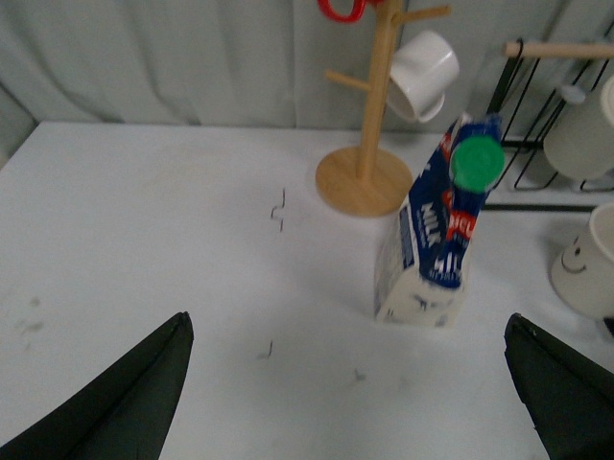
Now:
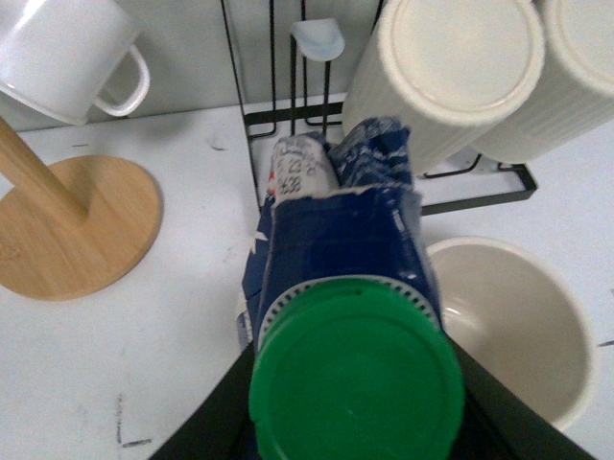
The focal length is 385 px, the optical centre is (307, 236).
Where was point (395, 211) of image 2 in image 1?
moved
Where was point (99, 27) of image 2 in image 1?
[447, 77]
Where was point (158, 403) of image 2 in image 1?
hidden
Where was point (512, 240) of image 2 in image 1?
out of view
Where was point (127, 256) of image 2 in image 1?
[399, 200]
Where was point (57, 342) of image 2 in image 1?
[360, 237]
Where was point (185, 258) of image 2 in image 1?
hidden
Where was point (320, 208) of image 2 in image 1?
moved
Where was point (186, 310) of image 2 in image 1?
hidden
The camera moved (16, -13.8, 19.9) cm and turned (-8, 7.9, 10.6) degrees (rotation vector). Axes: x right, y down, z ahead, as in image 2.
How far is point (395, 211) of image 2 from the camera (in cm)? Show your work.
Match in image 1: it moved, so can't triangulate
Estimated depth ≈ 6.4 cm
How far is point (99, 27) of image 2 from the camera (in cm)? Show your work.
Match in image 1: (447, 77)
Lens distortion: small
Without the rotation = (447, 77) rotated by (8, -7.9, -10.6) degrees = (360, -3)
Parallax in x = 360 - 99 = 261 px
Pixels from centre = 360 - 307 = 53 px
Depth = (focal length * move right - pixels from centre * move ahead) / parallax = (385 * 16 - 53 * 19.9) / 261 = (6160 - 1054.7) / 261 = 5105.3 / 261 = 19.6 cm
